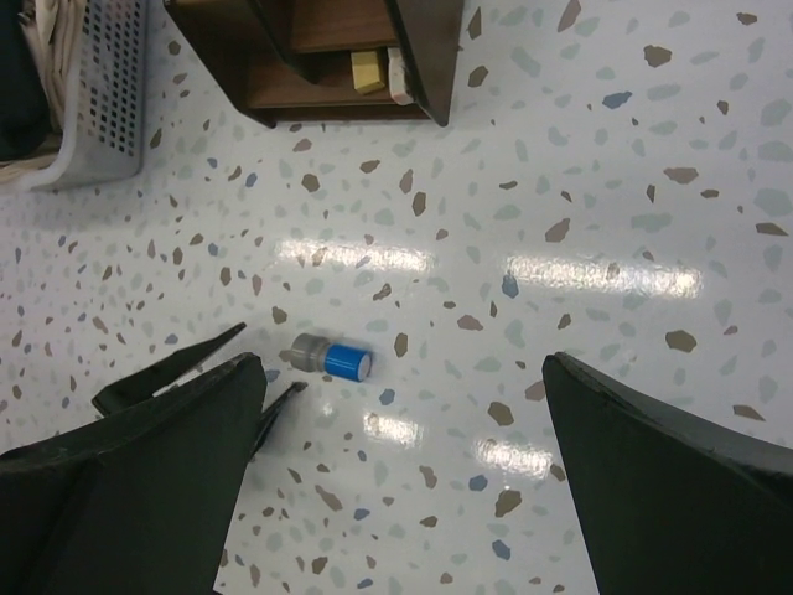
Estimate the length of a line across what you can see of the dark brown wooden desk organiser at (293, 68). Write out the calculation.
Real size ≈ 20.5 cm
Edge pixels: (203, 63), (455, 63)
Apparent size = 455 − 203 = 252 px
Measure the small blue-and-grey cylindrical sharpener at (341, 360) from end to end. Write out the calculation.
Real size ≈ 6.8 cm
Edge pixels: (292, 349), (369, 367)
Apparent size = √((369 − 292)² + (367 − 349)²) = 79 px
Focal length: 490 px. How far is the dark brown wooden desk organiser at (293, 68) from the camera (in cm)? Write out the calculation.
Depth = focal length × real size / apparent size = 490 × 20.5 / 252 = 39.9 cm
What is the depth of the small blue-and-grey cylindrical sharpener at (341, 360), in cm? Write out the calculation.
Depth = focal length × real size / apparent size = 490 × 6.8 / 79 = 42.2 cm
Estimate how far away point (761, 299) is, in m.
0.31
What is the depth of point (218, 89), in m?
0.51
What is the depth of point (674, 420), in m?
0.09
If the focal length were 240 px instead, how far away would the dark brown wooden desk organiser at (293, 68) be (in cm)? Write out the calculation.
Depth = focal length × real size / apparent size = 240 × 20.5 / 252 = 19.5 cm
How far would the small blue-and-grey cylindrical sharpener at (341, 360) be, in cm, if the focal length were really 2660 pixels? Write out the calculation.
Depth = focal length × real size / apparent size = 2660 × 6.8 / 79 = 229.0 cm
